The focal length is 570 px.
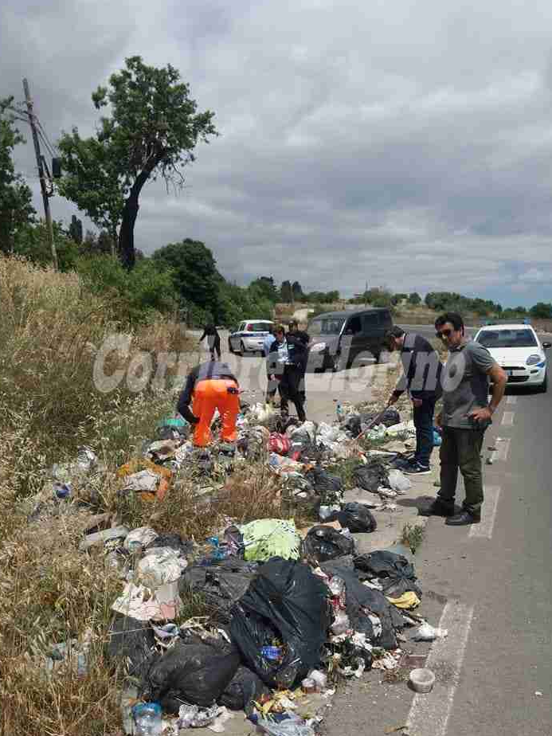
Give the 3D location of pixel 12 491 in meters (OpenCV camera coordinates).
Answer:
(-1.88, 0.88, 4.07)

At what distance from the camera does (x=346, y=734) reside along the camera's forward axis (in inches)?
107

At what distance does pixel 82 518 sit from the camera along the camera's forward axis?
375cm

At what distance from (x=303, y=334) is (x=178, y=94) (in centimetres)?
2336

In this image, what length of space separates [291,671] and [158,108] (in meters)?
29.9

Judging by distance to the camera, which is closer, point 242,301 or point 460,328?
point 460,328

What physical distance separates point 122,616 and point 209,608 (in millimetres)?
520

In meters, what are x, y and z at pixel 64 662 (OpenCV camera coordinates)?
(-1.00, 1.39, 2.72)

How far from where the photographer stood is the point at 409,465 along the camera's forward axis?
7.20 meters

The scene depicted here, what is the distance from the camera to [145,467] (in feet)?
18.5

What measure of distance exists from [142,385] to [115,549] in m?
4.98

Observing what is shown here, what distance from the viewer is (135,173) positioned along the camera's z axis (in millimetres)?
28510

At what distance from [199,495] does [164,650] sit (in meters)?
1.90

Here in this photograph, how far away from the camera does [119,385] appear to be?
8025mm

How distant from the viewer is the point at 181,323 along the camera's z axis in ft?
47.6

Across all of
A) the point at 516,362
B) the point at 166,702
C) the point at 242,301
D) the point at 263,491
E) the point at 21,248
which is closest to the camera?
the point at 166,702

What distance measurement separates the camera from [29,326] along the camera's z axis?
23.9 ft

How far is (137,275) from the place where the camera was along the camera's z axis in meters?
15.3

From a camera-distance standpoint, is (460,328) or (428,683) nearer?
(428,683)

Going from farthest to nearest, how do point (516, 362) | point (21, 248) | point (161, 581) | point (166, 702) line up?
point (21, 248) > point (516, 362) > point (161, 581) > point (166, 702)

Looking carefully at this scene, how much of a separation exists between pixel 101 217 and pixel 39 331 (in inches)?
932

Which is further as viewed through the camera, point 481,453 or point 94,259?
point 94,259

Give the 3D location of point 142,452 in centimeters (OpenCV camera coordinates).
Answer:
(-148, 93, 634)
